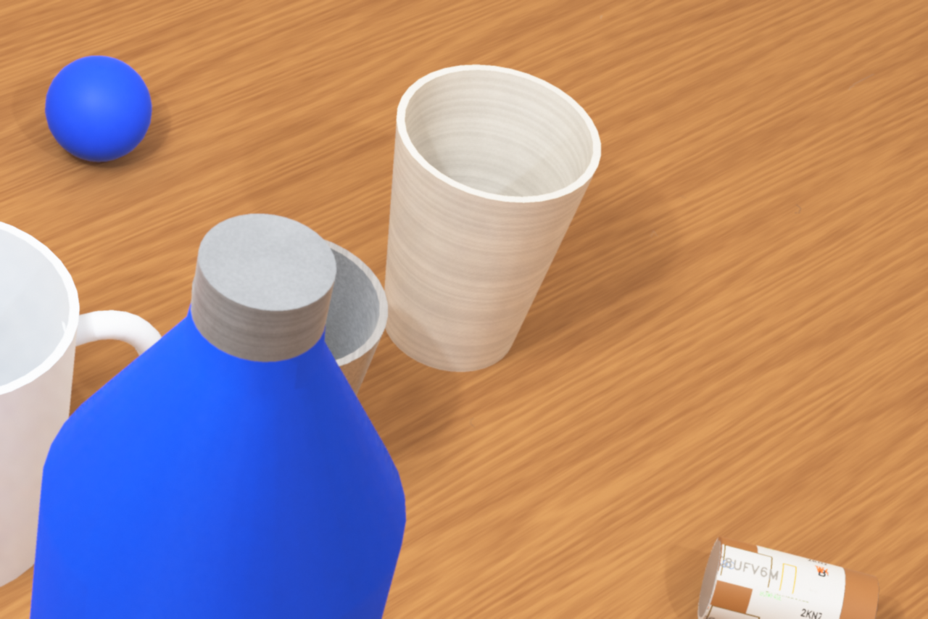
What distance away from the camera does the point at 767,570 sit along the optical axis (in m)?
0.81

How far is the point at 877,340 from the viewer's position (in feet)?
3.15

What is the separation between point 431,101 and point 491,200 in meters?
0.07

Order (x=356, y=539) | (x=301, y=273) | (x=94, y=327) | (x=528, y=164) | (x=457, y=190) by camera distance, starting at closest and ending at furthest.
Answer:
(x=301, y=273), (x=356, y=539), (x=94, y=327), (x=457, y=190), (x=528, y=164)

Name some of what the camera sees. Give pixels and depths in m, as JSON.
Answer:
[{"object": "ball", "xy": [98, 108], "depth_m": 0.913}, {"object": "cup", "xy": [470, 236], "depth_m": 0.832}]

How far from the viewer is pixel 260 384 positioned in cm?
47.6

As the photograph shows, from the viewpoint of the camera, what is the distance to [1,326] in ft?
2.59

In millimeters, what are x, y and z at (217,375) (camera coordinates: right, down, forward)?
(-54, 14, 476)

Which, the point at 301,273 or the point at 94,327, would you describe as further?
the point at 94,327

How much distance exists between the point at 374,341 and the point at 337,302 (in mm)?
45

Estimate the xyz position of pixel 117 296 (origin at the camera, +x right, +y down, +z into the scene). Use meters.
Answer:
(-0.142, -0.005, 0.890)

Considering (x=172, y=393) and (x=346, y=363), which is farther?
(x=346, y=363)

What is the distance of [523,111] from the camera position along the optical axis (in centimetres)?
87.9

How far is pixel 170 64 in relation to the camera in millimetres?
1001

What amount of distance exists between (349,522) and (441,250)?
348mm

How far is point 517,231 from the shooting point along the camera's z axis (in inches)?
32.68

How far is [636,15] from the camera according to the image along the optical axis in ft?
3.60

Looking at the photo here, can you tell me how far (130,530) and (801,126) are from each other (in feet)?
2.07
